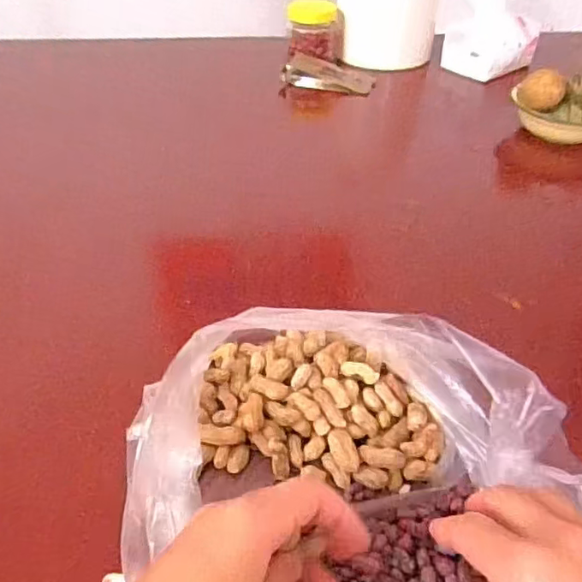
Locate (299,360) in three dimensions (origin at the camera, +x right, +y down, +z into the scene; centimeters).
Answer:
(0.6, 4.8, 39.0)

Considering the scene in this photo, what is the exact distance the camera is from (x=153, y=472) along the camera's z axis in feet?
0.894

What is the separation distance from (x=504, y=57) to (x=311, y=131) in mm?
314

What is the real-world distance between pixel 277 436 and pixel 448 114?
823mm

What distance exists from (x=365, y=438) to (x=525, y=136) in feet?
1.796

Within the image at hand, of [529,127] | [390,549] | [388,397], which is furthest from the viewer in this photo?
[529,127]

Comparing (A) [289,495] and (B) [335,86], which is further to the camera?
(B) [335,86]

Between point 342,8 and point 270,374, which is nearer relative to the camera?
point 270,374

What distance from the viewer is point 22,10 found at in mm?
1367

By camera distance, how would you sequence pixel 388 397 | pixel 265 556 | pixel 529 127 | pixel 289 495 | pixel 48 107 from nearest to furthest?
pixel 265 556
pixel 289 495
pixel 388 397
pixel 529 127
pixel 48 107

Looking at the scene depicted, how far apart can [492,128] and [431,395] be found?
2.412ft

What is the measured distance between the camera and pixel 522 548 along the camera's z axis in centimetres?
22.1

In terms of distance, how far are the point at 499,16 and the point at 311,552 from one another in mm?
830

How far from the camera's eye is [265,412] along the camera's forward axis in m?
0.364

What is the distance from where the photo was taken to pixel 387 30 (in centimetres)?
85.9

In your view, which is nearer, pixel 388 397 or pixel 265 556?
pixel 265 556

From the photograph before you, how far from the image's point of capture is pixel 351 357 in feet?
1.299

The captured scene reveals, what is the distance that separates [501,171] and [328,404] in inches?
21.70

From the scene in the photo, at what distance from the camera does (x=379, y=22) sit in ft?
2.813

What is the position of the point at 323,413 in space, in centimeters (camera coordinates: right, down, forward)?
(2.1, 7.9, 36.3)

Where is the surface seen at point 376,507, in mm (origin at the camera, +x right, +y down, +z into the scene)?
(50, 128, 333)

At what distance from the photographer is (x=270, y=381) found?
0.376 m

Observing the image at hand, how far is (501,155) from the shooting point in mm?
771
